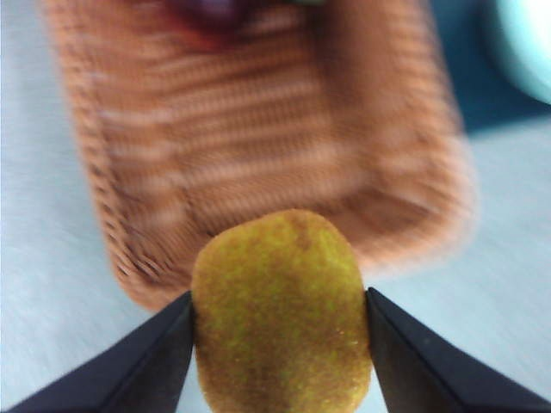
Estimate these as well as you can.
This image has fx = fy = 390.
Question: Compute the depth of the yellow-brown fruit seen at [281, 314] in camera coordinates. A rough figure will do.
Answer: 0.11 m.

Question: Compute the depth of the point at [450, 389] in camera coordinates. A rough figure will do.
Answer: 0.07 m.

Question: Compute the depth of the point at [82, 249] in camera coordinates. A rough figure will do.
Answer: 0.27 m.

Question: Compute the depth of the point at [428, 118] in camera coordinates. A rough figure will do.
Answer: 0.21 m.

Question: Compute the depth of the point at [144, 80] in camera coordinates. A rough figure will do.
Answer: 0.25 m.

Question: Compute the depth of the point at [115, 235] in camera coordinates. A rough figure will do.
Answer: 0.21 m.

